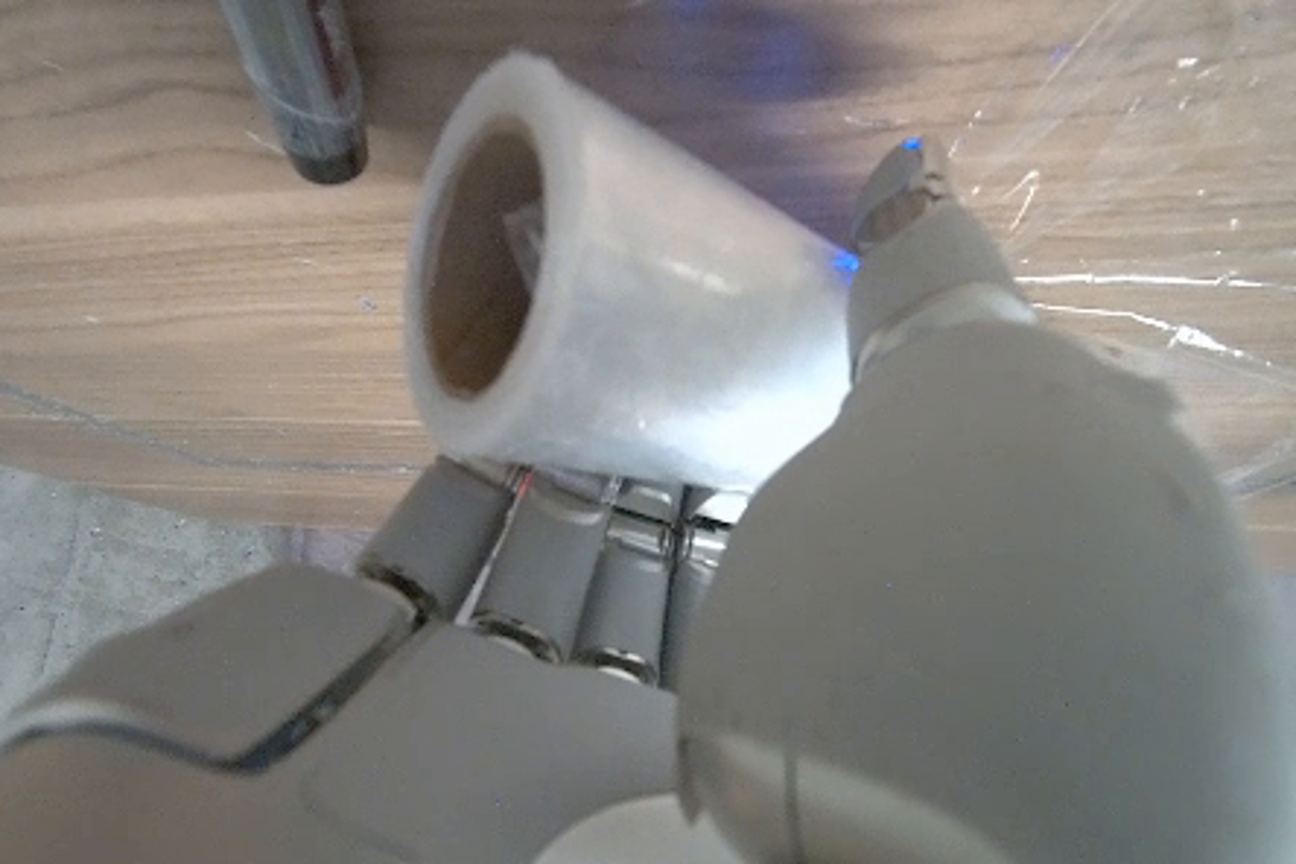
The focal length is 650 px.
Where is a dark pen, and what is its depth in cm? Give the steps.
Position in the image: (293, 59)
Edges: (251, 86), (355, 58)
Size in pixels = sqrt((355 - 251)**2 + (86 - 58)**2) = 108 px
True size ~ 2.0 cm
Depth = focal length * true size / size in pixels = 650 * 2.0 / 108 = 12.0 cm
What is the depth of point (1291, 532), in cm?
45.0
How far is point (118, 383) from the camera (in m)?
0.343
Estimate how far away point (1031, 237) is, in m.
0.179
